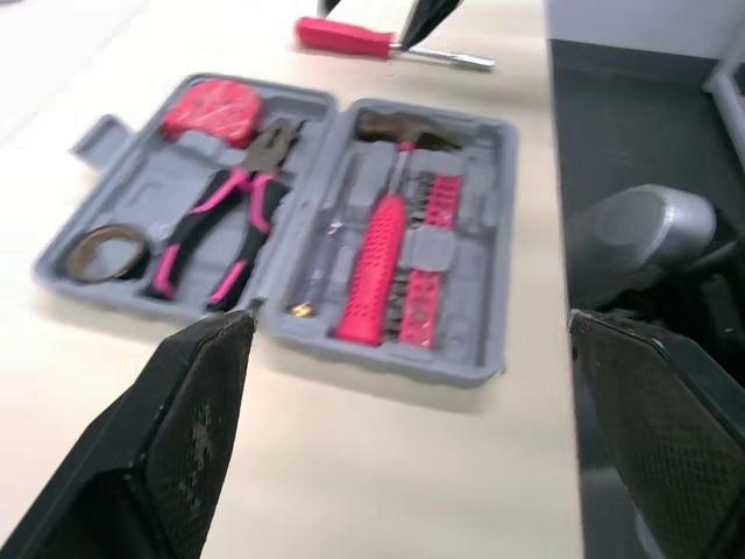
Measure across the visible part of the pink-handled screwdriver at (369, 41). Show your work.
Physical size ~ 17.1 cm
Endpoints: (296, 30), (493, 61)
Size in pixels = sqrt((493 - 296)**2 + (61 - 30)**2) = 199 px
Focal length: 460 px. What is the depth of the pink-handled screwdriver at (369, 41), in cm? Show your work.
Depth = focal length * physical size / size in pixels = 460 * 17.1 / 199 = 39.5 cm
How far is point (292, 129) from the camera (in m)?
0.307
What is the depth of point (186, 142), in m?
0.296
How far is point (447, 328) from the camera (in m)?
0.239
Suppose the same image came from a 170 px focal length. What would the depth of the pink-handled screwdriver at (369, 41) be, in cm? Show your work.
Depth = focal length * physical size / size in pixels = 170 * 17.1 / 199 = 14.6 cm
